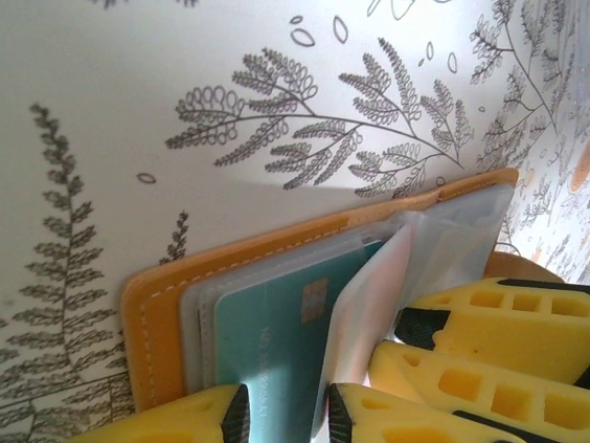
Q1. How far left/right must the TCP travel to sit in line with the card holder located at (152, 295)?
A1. 0.025 meters left

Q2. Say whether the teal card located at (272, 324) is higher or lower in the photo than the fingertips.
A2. higher

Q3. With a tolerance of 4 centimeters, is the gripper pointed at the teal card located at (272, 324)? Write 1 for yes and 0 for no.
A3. 1

